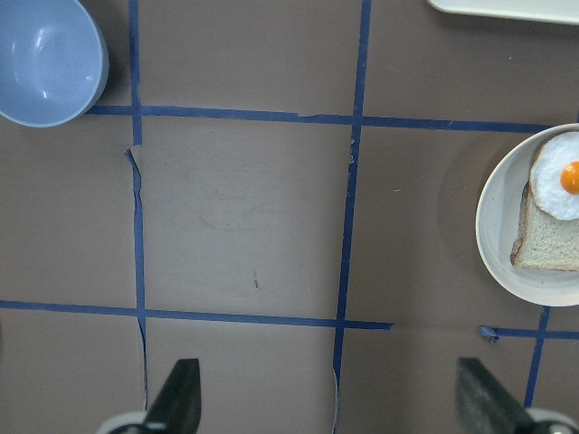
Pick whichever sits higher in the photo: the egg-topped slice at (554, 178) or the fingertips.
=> the egg-topped slice at (554, 178)
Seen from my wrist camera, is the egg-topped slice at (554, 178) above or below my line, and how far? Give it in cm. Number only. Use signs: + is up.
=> 7.0
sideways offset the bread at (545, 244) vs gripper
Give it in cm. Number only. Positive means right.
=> 26.8
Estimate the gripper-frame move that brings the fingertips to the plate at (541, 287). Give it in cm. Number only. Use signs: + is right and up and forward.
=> [27.6, -5.6, 31.8]
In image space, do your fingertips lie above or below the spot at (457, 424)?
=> above
